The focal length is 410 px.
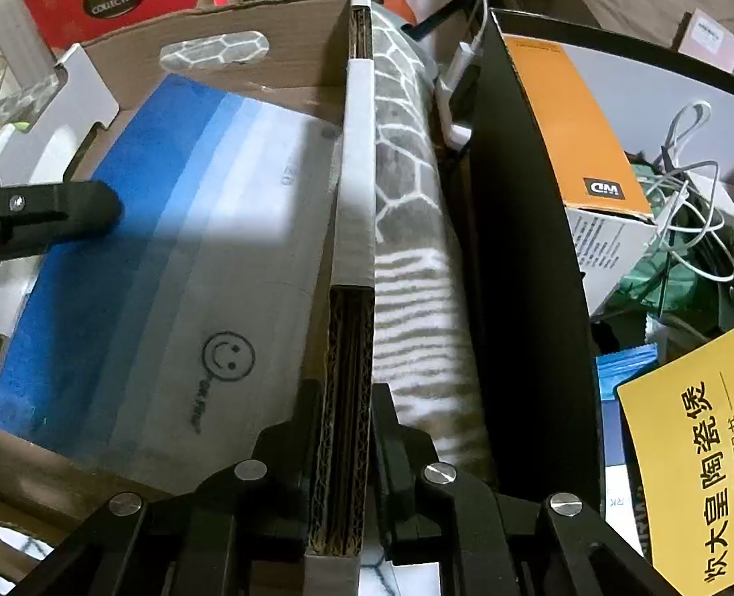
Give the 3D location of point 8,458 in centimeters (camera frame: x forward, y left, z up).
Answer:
(11.9, 15.5, -7.3)

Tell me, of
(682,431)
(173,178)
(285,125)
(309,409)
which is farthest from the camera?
(285,125)

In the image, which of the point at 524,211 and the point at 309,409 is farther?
the point at 524,211

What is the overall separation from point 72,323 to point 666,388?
24.0cm

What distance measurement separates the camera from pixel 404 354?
147mm

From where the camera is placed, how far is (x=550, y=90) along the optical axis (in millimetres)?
156

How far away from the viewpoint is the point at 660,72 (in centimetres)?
18.8

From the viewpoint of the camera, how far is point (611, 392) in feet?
0.483

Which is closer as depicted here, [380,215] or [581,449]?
[581,449]

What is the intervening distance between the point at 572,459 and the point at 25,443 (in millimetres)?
201

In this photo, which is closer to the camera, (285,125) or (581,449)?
(581,449)

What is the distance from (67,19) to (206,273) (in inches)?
26.96

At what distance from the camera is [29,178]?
154 mm

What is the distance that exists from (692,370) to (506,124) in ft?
0.447

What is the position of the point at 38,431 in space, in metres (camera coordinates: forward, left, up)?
(0.116, 0.126, -0.053)

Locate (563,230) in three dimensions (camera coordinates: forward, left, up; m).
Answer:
(0.110, -0.057, 0.019)

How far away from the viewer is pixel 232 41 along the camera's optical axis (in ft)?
0.618

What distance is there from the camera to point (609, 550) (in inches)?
2.08

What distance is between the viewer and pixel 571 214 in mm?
119

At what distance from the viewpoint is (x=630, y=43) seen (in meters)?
0.177

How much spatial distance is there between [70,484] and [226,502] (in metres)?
0.108

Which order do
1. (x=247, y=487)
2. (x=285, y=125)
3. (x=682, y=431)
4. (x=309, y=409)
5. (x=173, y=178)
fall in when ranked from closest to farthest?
1. (x=247, y=487)
2. (x=309, y=409)
3. (x=682, y=431)
4. (x=173, y=178)
5. (x=285, y=125)

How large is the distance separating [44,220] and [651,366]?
23.8cm
